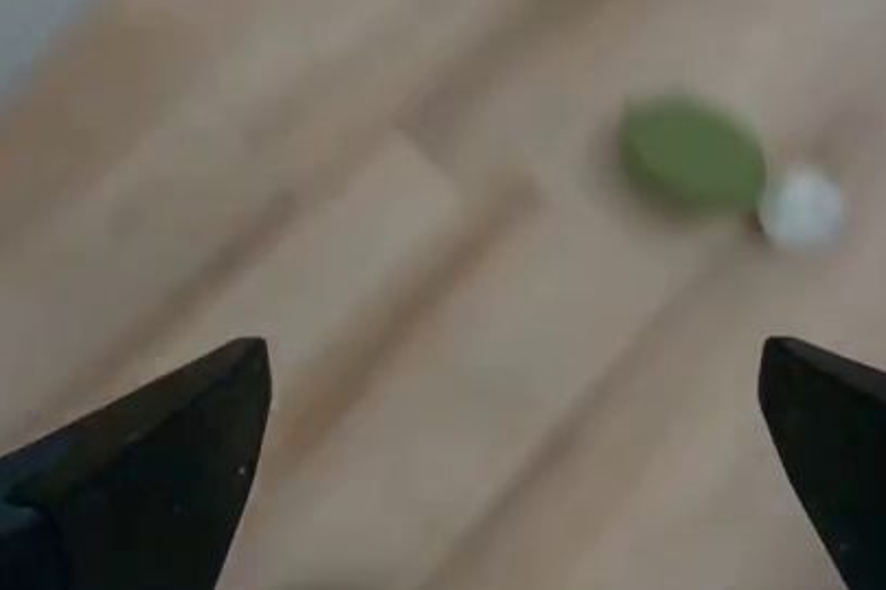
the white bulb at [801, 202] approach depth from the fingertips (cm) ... 19
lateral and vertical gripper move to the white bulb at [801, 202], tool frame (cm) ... 13 right / 3 down
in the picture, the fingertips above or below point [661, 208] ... below
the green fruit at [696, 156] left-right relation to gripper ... right
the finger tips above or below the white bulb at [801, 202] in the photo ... below
